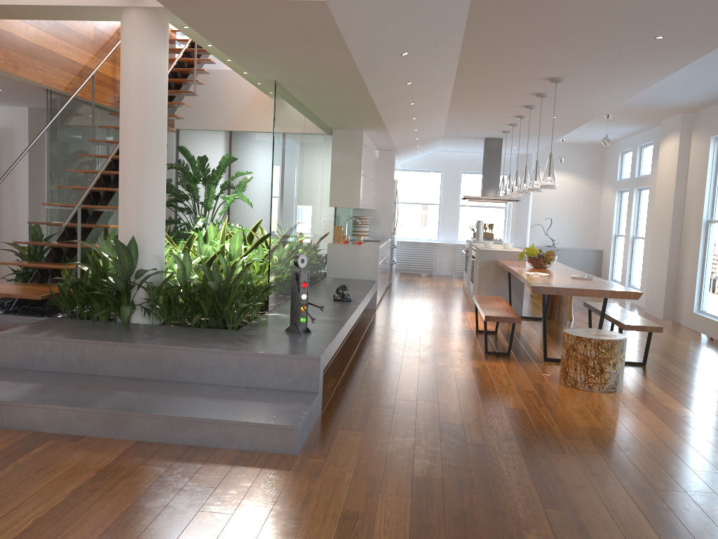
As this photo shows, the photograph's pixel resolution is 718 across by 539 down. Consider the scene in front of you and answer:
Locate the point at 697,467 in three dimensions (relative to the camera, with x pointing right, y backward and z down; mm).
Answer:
(1773, -3258, 1038)

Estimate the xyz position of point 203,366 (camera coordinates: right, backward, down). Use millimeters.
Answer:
(-951, -3808, 590)

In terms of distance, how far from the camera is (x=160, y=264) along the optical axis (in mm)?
4585

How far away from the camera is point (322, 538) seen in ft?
7.81

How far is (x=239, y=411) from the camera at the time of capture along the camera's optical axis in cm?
333

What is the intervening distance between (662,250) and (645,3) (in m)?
5.58

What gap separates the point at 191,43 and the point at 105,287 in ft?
15.4

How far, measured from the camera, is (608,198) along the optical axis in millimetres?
11506

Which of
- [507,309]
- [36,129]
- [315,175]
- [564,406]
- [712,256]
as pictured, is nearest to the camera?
[564,406]

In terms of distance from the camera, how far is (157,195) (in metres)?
4.49

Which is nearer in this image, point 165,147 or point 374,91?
point 165,147

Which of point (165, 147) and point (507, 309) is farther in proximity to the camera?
point (507, 309)

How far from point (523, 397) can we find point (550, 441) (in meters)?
0.84

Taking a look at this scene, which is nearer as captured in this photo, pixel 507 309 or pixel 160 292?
pixel 160 292

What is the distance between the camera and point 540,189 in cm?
639

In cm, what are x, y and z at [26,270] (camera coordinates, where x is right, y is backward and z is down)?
(-289, -541, 1)

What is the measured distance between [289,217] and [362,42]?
7.30 feet

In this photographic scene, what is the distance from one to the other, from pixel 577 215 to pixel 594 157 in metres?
1.15

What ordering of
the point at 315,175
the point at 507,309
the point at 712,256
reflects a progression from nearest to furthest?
the point at 507,309
the point at 315,175
the point at 712,256

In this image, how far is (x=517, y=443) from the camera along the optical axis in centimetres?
348

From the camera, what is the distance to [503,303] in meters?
6.31

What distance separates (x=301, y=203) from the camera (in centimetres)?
627

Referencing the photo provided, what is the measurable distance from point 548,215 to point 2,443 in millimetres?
10712
